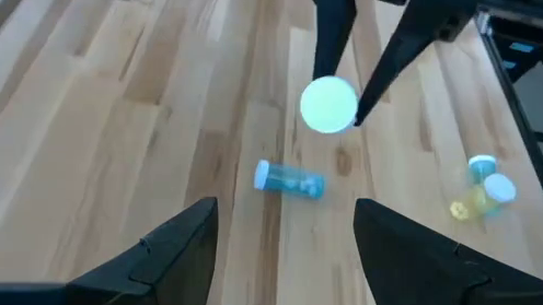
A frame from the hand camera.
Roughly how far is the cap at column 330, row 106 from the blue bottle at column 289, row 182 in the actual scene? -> Looks like 16.5 centimetres.
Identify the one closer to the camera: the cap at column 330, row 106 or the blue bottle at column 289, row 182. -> the cap
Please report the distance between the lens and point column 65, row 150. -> I'd say 30.6 centimetres.
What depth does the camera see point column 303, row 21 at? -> Depth: 48.6 centimetres.
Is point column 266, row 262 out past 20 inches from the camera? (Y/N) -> N
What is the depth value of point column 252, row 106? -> Looks like 38.4 centimetres.
